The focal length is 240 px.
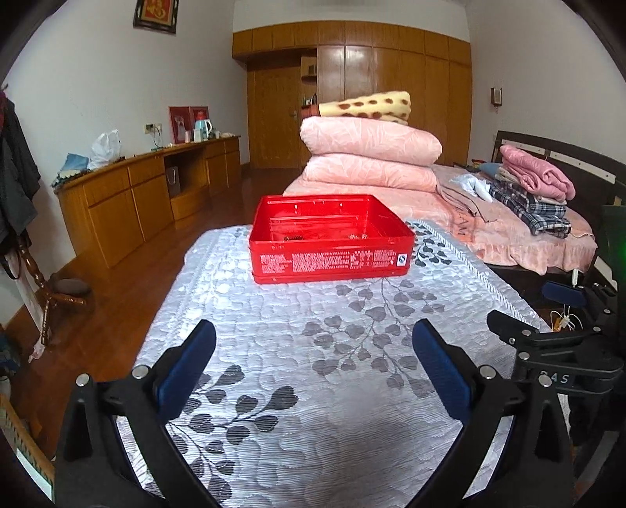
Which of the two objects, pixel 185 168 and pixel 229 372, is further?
pixel 185 168

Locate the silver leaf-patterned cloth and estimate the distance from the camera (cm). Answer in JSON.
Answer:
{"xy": [313, 390], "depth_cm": 20.4}

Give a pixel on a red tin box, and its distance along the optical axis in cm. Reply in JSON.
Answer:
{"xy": [330, 249], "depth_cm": 33.2}

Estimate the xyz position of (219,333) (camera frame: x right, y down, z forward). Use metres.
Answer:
(-0.113, 0.091, 0.260)

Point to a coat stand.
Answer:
(45, 291)

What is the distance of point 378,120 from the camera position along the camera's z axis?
0.96 metres

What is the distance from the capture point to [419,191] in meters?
1.03

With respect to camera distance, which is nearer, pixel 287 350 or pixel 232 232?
pixel 287 350

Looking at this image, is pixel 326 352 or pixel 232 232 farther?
pixel 232 232

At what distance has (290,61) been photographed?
9.960ft

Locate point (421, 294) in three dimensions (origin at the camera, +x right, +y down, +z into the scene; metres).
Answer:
(0.158, 0.055, 0.328)

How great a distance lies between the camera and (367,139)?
943 mm

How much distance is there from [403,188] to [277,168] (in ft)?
10.90

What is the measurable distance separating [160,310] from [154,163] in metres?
1.65

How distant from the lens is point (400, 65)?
2454 millimetres

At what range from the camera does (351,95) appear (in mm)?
2835

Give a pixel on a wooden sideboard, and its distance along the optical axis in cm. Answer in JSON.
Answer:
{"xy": [137, 191], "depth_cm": 127.3}

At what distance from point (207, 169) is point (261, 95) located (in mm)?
2308

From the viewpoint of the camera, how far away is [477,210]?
83.6 centimetres

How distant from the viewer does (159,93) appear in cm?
161.6

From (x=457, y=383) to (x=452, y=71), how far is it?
4.10 m
